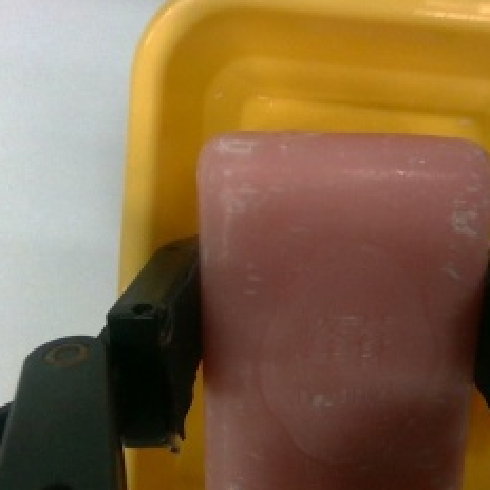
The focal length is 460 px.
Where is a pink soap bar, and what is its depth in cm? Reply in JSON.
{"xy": [345, 216], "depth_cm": 6.7}
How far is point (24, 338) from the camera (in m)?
0.132
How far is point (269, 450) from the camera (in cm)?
7.4
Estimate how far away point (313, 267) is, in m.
0.068
